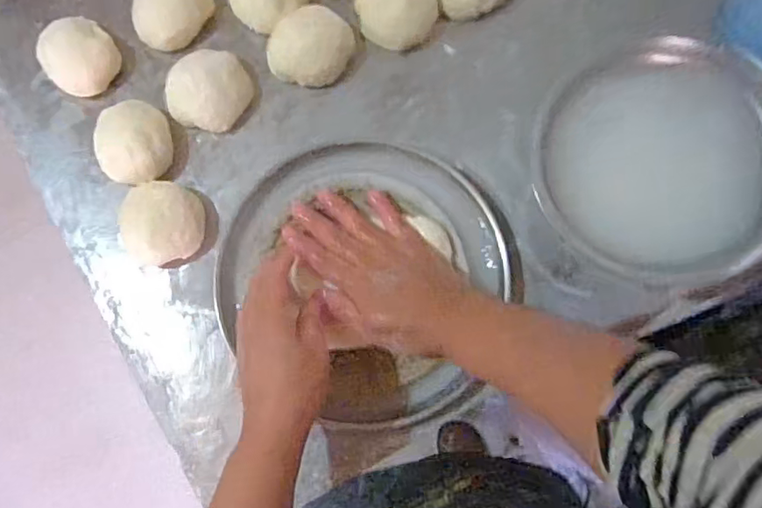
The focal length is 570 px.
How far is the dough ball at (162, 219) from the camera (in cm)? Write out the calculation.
Edges: (118, 224), (206, 224)
Physical size ≈ 7.6 cm
Size in the image = 206 - 118 = 88 px
Distance from the camera = focal length * physical size / size in the image = 570 * 7.6 / 88 = 49.2 cm
